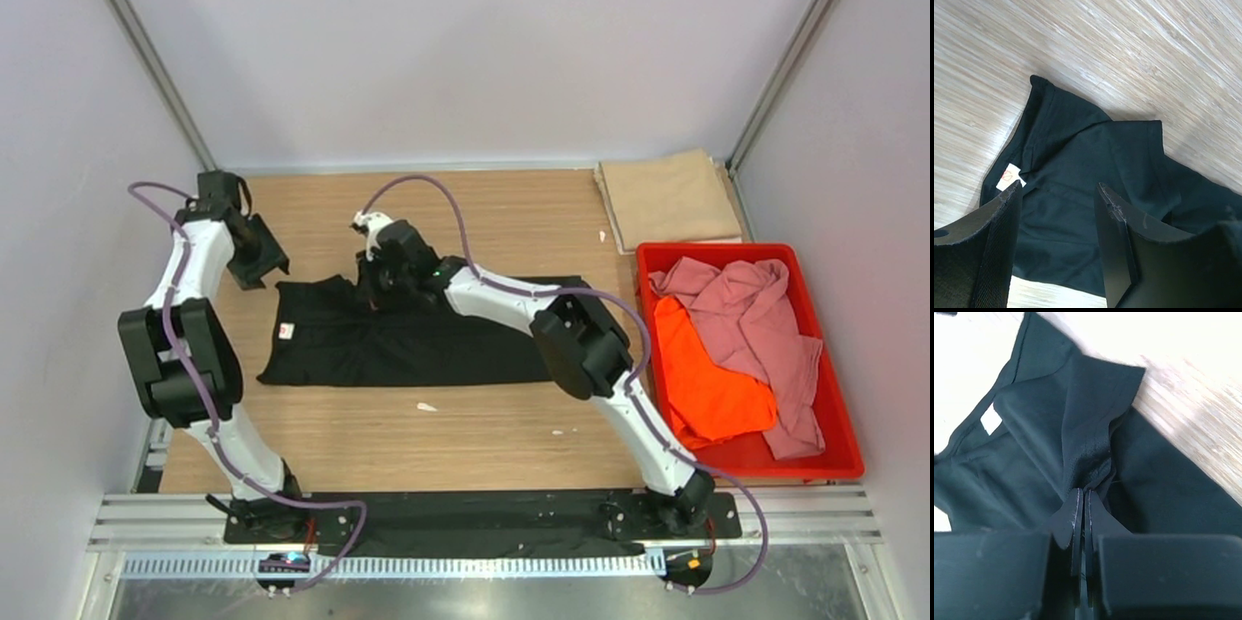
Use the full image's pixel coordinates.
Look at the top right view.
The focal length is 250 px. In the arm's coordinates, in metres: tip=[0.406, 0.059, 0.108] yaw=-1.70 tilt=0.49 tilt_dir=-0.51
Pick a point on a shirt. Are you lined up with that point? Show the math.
Shirt: at (1077, 179)
Where the gripper would land: (1041, 135)
Offset right in the picture ≈ 0.036 m
Offset up in the picture ≈ -0.051 m
Picture right, in the arm's axes = (cos(yaw), sin(yaw)) = (cos(-1.70), sin(-1.70)) = (-0.129, -0.992)
Picture up, in the arm's axes = (-sin(yaw), cos(yaw)) = (0.992, -0.129)
Move = offset right × picture right + offset up × picture up = 0.036 × (-0.129, -0.992) + (-0.051) × (0.992, -0.129) = (-0.055, -0.029) m
Target = tip + move = (0.406, 0.059) + (-0.055, -0.029) = (0.351, 0.030) m
Distance to move = √((-0.055)² + (-0.029)²) = 0.062 m
Lined up (within 0.02 m)? 0.062 ≥ 0.02, so no
